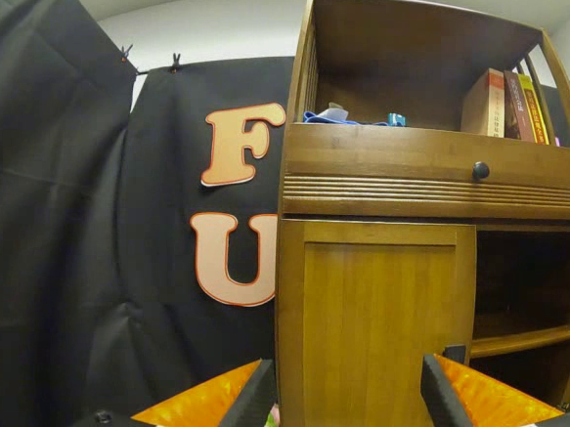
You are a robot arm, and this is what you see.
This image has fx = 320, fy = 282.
In camera coordinates, the shelf seen at (528, 341) has a depth of 13.9 in.
The round knob seen at (480, 171) lies at roughly 14.6 in from the camera.
In the real scene, the spot at pixel (89, 323) and the shelf seen at (528, 341) are separated by 41.3 in, point to point.
Of the spot at pixel (432, 192) and the spot at pixel (89, 323), the one sitting further away is the spot at pixel (89, 323).
